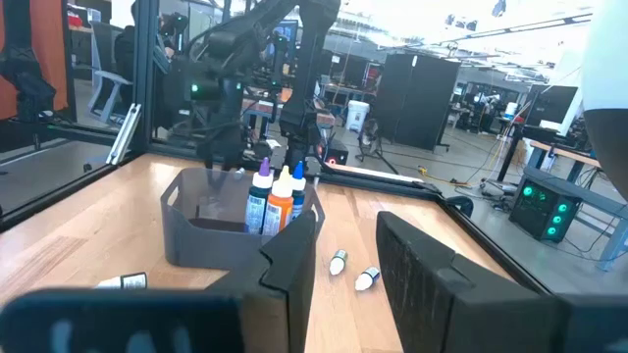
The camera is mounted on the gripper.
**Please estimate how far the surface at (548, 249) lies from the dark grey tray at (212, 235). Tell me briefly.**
It's about 3.64 m.

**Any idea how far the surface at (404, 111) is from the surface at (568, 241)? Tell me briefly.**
Roughly 2.56 m in a straight line.

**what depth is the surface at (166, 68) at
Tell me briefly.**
About 0.68 m.

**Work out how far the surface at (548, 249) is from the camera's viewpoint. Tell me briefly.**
Maybe 3.02 m.

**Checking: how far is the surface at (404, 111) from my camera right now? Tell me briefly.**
Estimated at 4.70 m.

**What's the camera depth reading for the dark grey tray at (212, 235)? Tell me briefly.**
It's roughly 0.36 m from the lens.

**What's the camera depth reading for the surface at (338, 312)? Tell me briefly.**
I'd say 0.35 m.

